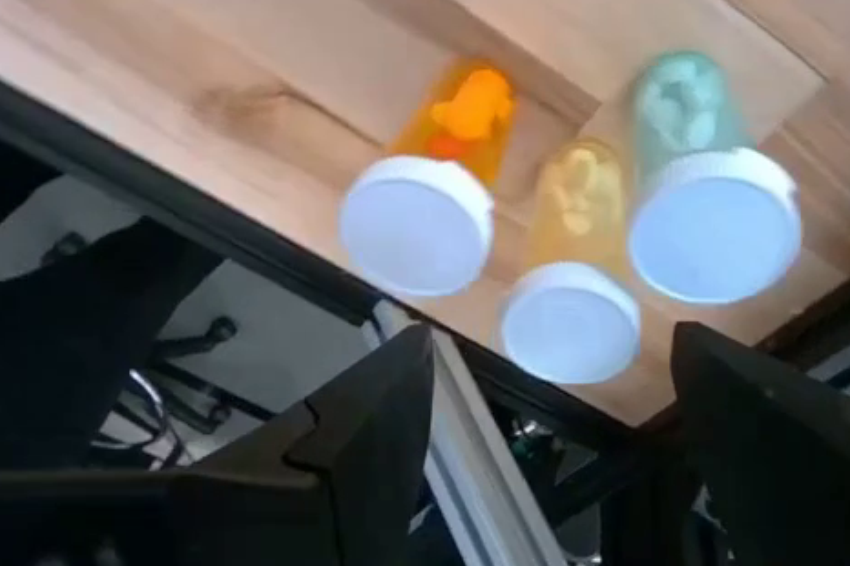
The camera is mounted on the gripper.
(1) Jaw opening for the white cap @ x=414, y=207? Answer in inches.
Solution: About 1.1 inches.
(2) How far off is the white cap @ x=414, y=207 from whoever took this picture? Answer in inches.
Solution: About 4.0 inches.
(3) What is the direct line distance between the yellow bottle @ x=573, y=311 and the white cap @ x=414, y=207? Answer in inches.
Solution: About 1.4 inches.
